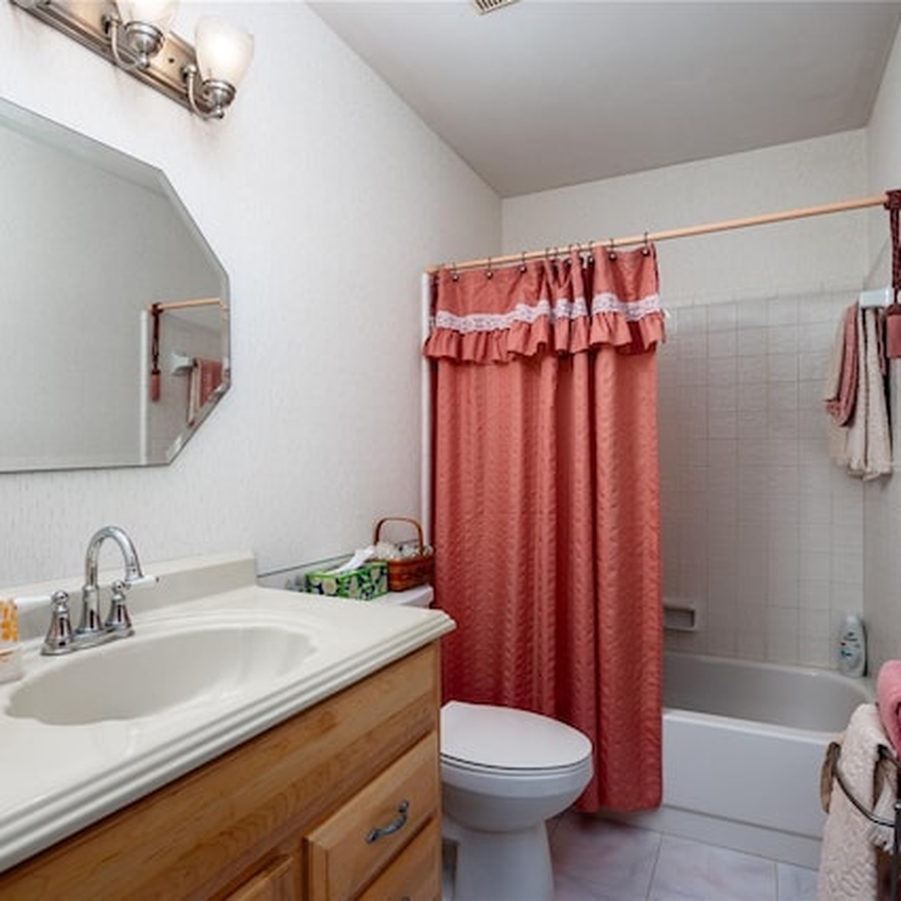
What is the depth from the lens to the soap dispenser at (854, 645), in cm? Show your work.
Opposite edges: (852, 613), (852, 677)
True size across the view ≈ 23.0 cm
Size in the image = 677 - 613 = 64 px
Focal length ≈ 630 px
Depth = focal length × true size / size in the image = 630 × 23.0 / 64 = 226.4 cm
